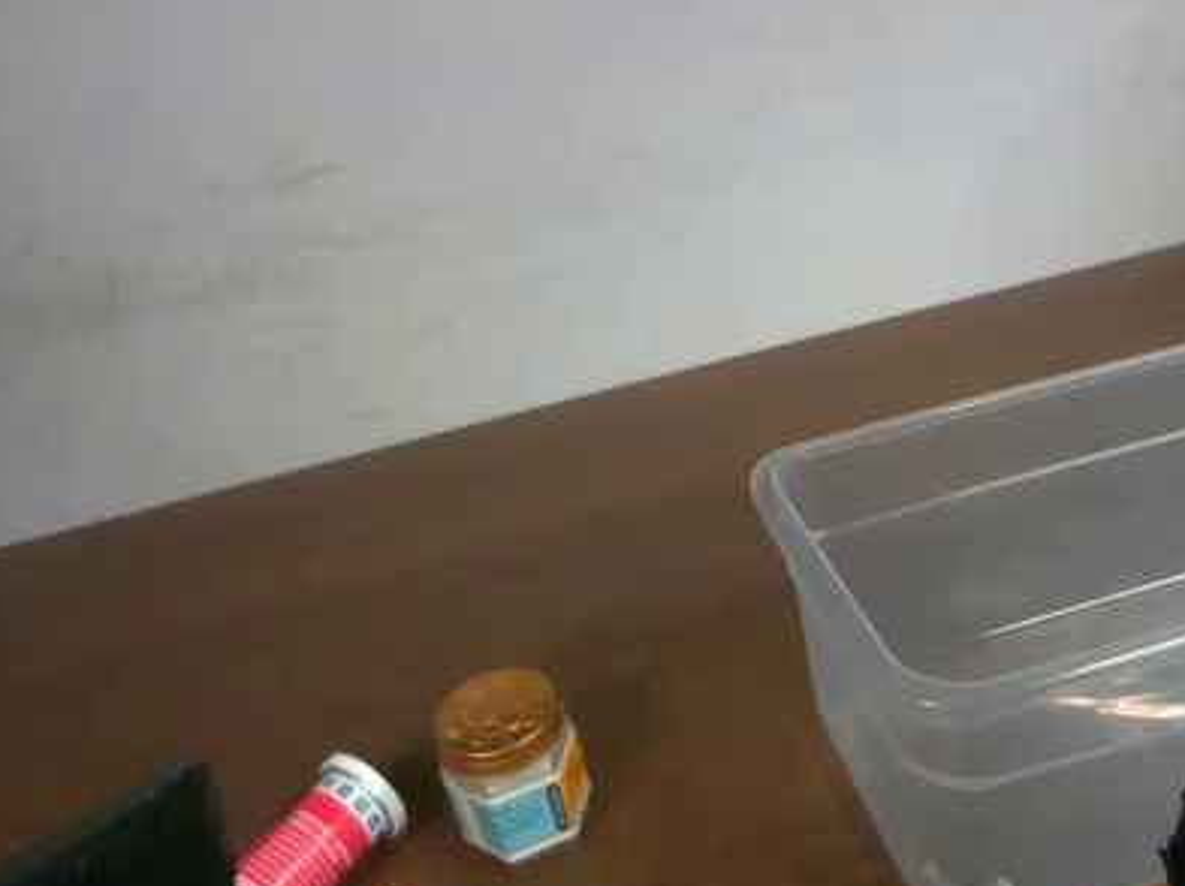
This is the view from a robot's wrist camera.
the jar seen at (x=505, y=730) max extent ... 0.059 metres
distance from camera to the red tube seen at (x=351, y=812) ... 0.308 metres
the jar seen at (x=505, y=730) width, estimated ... 0.041 metres
